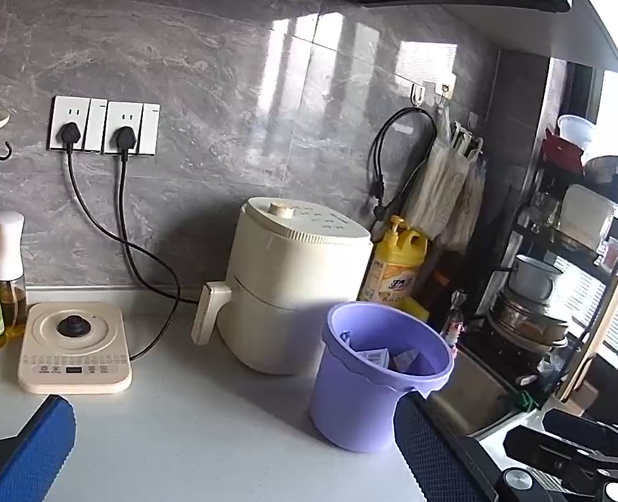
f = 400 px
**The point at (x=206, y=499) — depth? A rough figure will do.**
39 centimeters

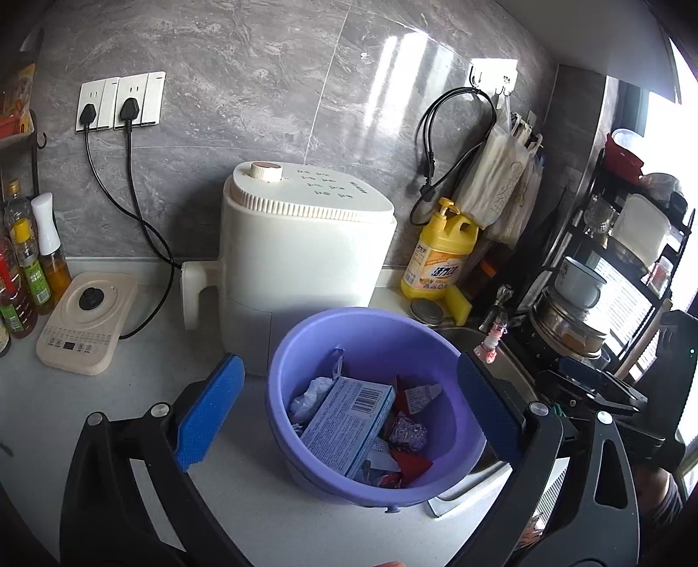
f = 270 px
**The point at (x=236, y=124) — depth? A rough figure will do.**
34 centimeters

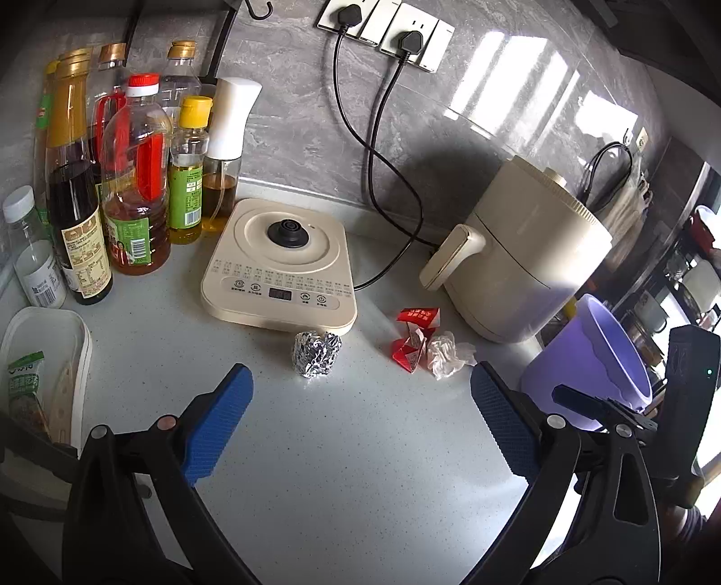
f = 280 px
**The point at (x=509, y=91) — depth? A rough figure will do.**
32 centimeters

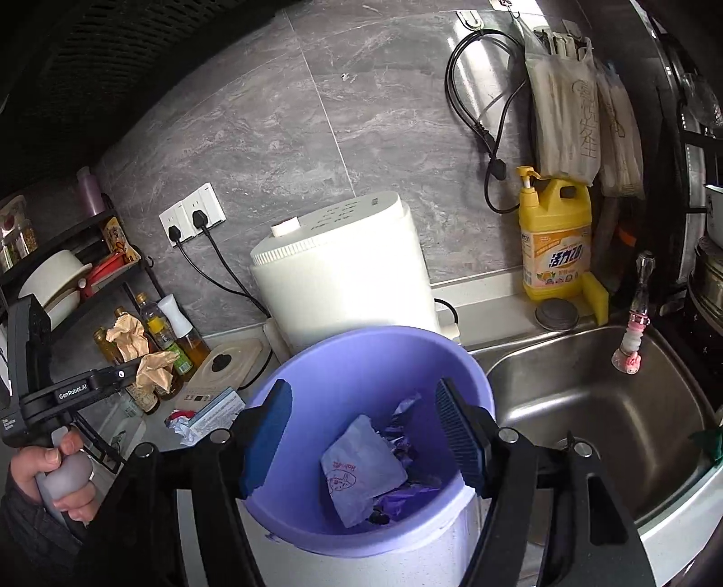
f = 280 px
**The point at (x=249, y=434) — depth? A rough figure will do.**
8 centimeters

